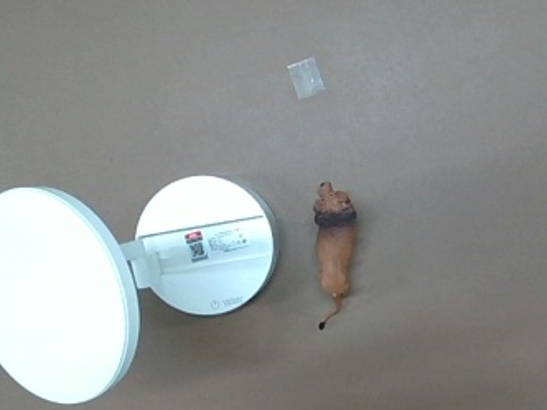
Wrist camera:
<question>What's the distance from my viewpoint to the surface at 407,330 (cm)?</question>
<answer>55.0 centimetres</answer>
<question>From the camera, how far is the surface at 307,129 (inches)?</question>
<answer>22.1 inches</answer>
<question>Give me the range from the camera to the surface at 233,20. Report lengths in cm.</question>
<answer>56.8 centimetres</answer>
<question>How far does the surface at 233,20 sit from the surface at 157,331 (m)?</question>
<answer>0.282 metres</answer>
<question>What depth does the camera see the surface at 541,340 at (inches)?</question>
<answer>21.0 inches</answer>
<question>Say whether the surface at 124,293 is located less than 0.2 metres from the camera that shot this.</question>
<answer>nope</answer>
